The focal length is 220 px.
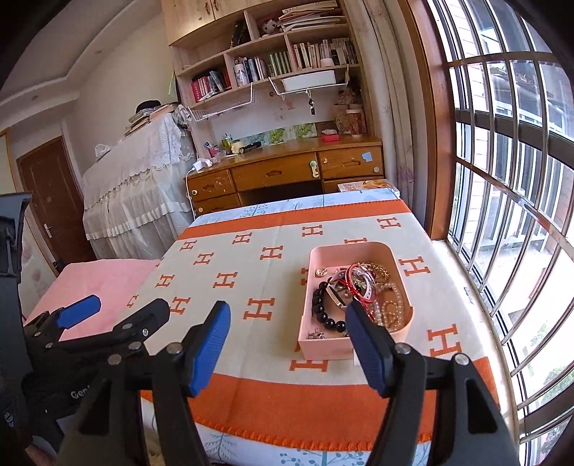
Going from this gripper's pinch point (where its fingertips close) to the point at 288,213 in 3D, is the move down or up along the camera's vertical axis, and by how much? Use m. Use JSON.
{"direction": "up", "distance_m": 0.129}

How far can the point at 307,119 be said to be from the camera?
1.389 meters

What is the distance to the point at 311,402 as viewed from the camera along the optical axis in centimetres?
19.7

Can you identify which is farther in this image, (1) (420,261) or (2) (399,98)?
(2) (399,98)

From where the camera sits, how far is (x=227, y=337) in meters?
0.298

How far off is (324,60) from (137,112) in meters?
1.407

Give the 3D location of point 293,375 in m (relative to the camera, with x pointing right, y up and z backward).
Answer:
(0.008, -0.153, -0.231)

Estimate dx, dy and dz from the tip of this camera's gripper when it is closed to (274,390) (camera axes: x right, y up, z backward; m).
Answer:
(-0.017, -0.132, -0.089)

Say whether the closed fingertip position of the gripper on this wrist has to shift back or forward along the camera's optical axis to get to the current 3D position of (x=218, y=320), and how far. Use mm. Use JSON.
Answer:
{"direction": "back", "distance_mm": 25}

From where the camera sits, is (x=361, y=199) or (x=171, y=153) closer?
(x=361, y=199)

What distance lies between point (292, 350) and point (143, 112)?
6.011ft

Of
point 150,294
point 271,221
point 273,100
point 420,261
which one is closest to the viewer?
point 420,261

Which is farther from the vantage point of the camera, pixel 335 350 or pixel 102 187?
pixel 102 187

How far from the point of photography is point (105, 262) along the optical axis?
37.77 inches

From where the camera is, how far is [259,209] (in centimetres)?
66.6

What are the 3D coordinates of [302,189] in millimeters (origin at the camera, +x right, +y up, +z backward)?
(81, 317, -1181)

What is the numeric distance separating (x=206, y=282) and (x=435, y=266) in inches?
16.92

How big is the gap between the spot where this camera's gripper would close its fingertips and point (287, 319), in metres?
0.189

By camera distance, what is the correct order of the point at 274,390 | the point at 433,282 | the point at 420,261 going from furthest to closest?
the point at 420,261 → the point at 433,282 → the point at 274,390

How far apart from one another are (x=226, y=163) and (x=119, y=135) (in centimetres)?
133.4

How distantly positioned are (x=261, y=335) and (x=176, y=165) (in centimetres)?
140.3

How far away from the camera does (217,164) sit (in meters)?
1.286

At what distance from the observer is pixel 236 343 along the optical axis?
28.5 cm

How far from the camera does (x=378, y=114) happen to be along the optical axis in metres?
0.859

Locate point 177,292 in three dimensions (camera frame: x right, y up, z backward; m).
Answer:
(-0.230, -0.094, -0.412)

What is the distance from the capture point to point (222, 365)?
25.8cm

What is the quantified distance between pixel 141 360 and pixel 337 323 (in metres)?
0.238
